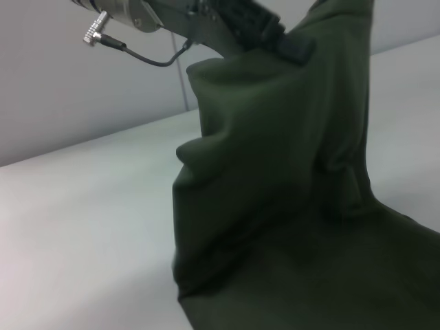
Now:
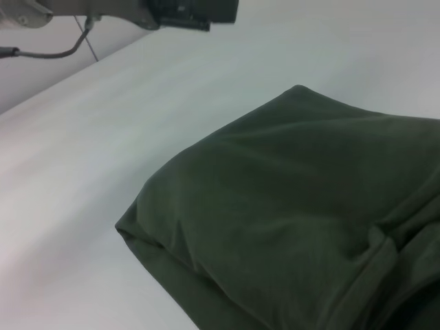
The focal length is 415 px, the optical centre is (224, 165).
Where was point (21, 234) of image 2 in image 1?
[82, 275]
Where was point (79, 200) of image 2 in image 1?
[146, 254]
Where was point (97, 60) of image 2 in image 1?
[188, 109]
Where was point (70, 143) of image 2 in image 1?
[147, 188]
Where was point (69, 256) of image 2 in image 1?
[124, 316]
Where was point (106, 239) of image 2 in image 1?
[167, 309]
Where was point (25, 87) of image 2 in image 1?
[115, 121]
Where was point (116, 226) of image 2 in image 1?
[180, 298]
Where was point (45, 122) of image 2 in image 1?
[127, 160]
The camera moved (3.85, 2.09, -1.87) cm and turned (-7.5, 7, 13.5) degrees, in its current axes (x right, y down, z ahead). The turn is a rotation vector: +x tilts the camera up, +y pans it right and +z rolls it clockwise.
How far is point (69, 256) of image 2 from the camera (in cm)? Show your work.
Match in image 1: (124, 316)
Lens distortion: small
With the camera's turn undone = (124, 316) rotated by (7.5, -7, -13.5) degrees = (106, 286)
Parallax in x = 106 - 69 = 37 px
Pixels from centre = 106 - 224 = -118 px
Depth = (focal length * move right - pixels from centre * move ahead) / parallax = (415 * 3.85 - (-118) * (-1.87)) / 37 = (1597.75 - 220.66) / 37 = 1377.09 / 37 = 37.2 cm
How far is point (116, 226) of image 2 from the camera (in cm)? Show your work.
Match in image 1: (180, 298)
Lens distortion: small
With the camera's turn undone = (180, 298) rotated by (7.5, -7, -13.5) degrees = (156, 254)
Parallax in x = 156 - 116 = 40 px
Pixels from centre = 156 - 224 = -68 px
Depth = (focal length * move right - pixels from centre * move ahead) / parallax = (415 * 3.85 - (-68) * (-1.87)) / 40 = (1597.75 - 127.16) / 40 = 1470.59 / 40 = 36.8 cm
